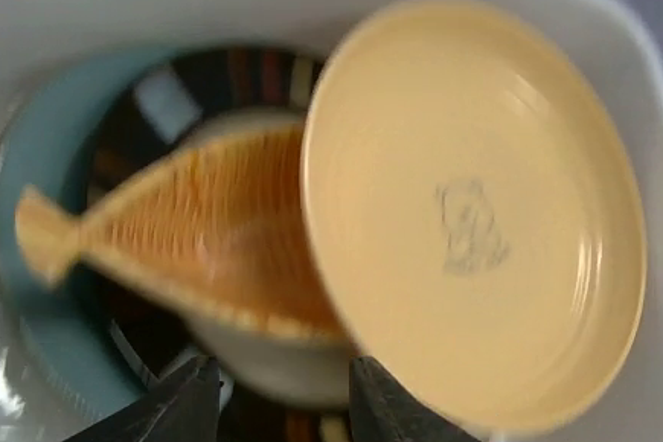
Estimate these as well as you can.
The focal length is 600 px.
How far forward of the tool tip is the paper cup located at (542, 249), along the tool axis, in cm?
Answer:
I don't see a paper cup.
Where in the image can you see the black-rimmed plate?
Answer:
(270, 424)
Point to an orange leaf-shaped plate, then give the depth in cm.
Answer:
(195, 235), 23.4 cm
